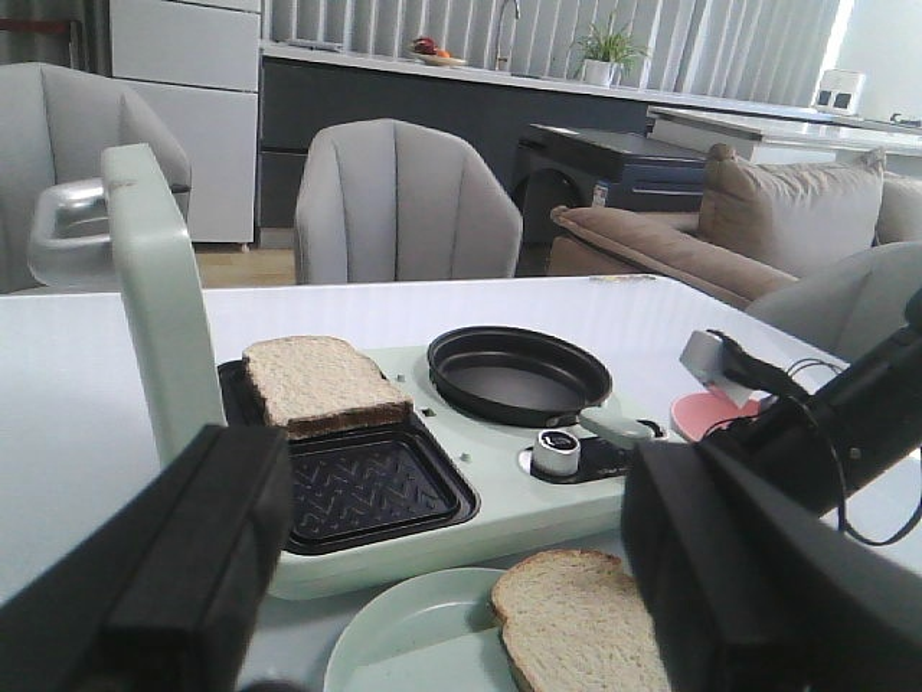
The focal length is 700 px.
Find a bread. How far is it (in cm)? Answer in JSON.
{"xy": [319, 388], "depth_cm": 54.1}
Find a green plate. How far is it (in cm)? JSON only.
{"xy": [427, 635], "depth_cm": 42.5}
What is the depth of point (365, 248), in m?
1.47
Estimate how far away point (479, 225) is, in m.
1.50
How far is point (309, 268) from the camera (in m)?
1.34
